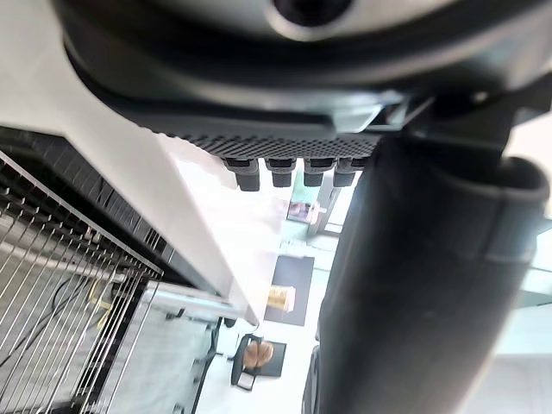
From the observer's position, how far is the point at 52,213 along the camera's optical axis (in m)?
0.365

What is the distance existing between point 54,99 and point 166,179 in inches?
1.51

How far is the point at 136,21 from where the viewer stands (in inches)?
1.51

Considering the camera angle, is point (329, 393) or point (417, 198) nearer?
point (417, 198)

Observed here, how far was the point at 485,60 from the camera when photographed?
3.8 cm

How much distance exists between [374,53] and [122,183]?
10.1 centimetres

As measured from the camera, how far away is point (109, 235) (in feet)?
1.483

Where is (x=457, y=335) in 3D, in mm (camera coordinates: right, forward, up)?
(34, 52, -23)

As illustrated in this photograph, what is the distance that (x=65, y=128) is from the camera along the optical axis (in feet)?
0.254

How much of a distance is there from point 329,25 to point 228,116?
24 millimetres

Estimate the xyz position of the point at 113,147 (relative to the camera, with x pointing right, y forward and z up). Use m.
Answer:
(-0.057, 0.084, 0.024)

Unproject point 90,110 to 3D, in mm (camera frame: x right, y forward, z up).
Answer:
(-57, 74, 32)

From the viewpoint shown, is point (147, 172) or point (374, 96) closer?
point (374, 96)

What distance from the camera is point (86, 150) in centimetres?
8.3

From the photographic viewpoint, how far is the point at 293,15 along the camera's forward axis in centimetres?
3.7

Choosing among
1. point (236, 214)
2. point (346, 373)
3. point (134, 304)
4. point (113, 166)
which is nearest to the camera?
point (346, 373)

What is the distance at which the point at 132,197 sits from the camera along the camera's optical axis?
11.2 cm

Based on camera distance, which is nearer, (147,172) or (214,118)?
(214,118)

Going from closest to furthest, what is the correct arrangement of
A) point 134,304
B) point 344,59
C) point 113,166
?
point 344,59, point 113,166, point 134,304

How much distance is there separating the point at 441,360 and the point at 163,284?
0.825 m

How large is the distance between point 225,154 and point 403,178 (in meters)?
0.059

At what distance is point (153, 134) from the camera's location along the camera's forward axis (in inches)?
3.17
